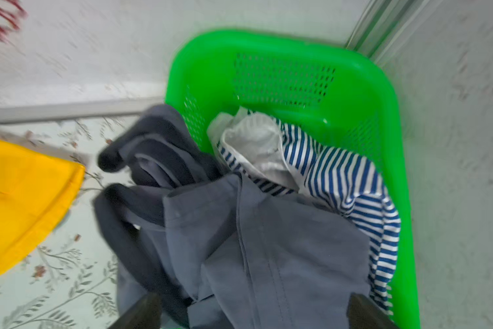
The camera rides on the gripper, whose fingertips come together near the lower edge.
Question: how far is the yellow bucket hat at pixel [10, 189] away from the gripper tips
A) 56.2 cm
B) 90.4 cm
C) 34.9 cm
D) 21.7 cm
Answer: C)

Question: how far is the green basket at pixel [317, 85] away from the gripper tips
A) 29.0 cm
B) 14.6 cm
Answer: A)

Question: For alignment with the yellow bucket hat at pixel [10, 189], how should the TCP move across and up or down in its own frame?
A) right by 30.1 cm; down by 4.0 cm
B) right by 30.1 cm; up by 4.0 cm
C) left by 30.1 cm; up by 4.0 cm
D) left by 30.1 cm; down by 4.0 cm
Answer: D)

